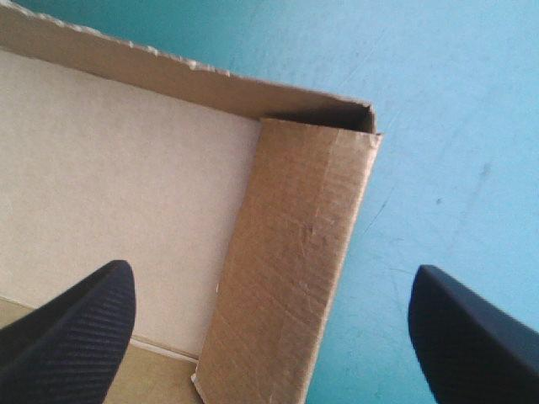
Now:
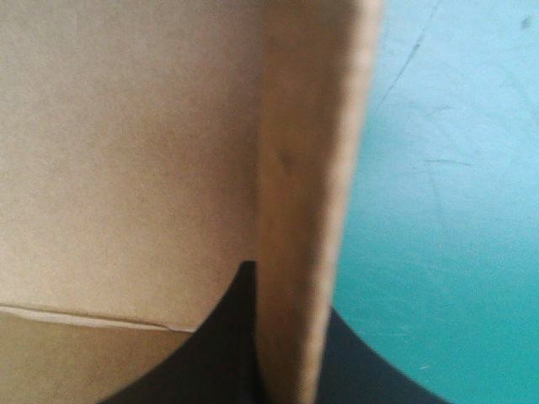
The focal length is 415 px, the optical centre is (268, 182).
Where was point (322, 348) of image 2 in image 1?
on the gripper
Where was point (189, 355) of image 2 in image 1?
on the gripper
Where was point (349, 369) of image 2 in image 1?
on the gripper
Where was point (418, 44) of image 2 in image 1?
[385, 204]
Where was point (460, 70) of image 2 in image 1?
[406, 220]
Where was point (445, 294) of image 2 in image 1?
[403, 361]
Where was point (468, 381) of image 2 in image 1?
out of view
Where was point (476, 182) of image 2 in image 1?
hidden
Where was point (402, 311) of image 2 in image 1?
[375, 372]
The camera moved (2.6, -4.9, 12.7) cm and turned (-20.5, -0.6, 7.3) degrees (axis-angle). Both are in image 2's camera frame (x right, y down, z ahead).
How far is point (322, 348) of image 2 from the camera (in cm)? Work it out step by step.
Match in image 1: it moves with the camera, so can't triangulate
Depth: about 7.6 cm
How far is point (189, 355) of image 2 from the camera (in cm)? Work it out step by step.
Match in image 1: it moves with the camera, so can't triangulate
Depth: about 7.3 cm
